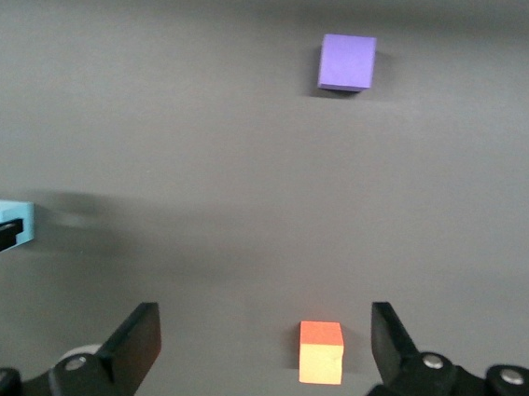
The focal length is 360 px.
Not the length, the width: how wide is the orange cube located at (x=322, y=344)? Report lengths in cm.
About 6.1 cm, judging by the image.
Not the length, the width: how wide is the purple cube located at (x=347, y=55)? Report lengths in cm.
About 6.6 cm, judging by the image.
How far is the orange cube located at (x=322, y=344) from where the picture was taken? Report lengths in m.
0.514 m from the camera.
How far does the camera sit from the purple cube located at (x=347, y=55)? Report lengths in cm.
It's roughly 44.7 cm from the lens.
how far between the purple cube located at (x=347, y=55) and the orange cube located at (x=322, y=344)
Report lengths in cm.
Estimated: 39.5 cm.
